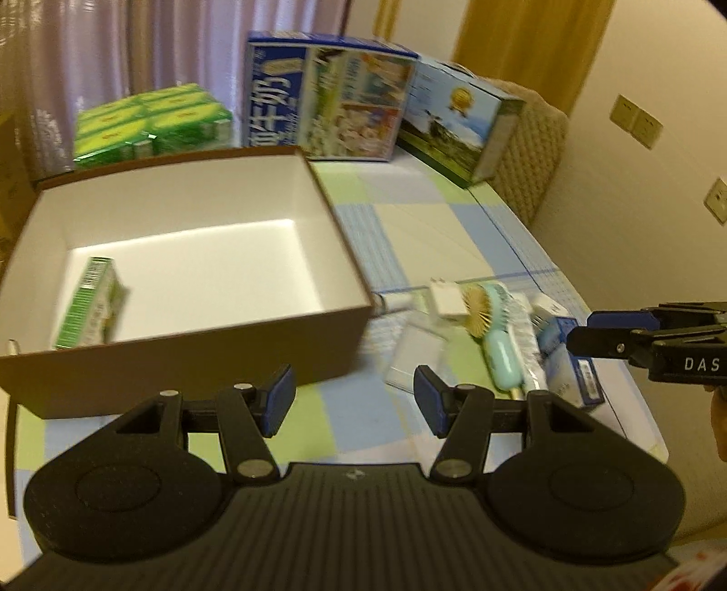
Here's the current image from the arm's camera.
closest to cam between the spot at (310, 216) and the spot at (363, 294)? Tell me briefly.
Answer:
That's the spot at (363, 294).
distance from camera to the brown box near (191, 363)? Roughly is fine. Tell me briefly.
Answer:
I'd say 0.22 m.
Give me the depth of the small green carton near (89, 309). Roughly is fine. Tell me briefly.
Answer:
It's about 0.25 m away.
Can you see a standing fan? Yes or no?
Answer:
no
